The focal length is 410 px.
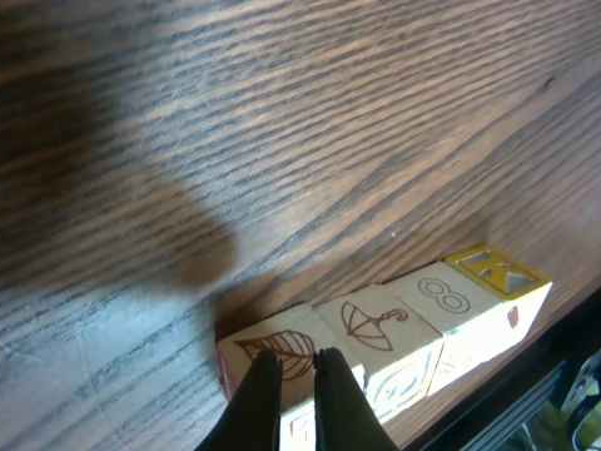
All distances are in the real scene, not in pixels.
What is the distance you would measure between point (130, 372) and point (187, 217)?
46 mm

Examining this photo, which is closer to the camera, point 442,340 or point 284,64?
point 284,64

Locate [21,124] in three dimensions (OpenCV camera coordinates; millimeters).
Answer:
(-46, -17, 66)

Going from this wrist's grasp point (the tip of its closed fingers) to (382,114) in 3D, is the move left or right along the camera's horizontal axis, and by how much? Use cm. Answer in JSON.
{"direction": "right", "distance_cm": 2.4}

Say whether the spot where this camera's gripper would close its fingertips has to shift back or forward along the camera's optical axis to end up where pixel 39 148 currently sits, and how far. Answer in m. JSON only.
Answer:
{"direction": "back", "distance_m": 0.026}

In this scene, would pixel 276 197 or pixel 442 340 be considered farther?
pixel 442 340

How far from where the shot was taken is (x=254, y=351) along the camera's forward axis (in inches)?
4.40

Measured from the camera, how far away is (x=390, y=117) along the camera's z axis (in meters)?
0.11

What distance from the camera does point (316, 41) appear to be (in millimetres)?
87

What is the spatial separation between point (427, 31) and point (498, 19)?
2.7cm

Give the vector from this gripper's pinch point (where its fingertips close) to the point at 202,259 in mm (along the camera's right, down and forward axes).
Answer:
(-21, -26, 3)

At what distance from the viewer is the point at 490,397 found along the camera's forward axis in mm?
269

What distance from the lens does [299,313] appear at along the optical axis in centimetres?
12.4

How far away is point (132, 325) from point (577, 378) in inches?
12.06

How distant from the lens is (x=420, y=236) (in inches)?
5.65

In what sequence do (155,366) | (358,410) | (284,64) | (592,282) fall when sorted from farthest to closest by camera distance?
1. (592,282)
2. (155,366)
3. (284,64)
4. (358,410)

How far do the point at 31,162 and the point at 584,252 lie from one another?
28.2 centimetres

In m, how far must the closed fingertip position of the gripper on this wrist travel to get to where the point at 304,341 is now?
0.02

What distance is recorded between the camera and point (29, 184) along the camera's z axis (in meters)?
0.07

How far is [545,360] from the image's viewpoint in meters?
0.28

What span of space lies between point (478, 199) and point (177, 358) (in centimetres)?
11.8

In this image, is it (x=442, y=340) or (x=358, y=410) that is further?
(x=442, y=340)

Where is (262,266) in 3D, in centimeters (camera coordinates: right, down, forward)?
(-1.0, 1.1, 11.0)

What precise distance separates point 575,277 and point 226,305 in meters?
0.25

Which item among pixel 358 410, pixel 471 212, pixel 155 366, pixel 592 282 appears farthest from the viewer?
pixel 592 282

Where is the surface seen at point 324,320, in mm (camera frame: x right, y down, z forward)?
(7, 29, 125)

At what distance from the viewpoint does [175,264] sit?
95 mm
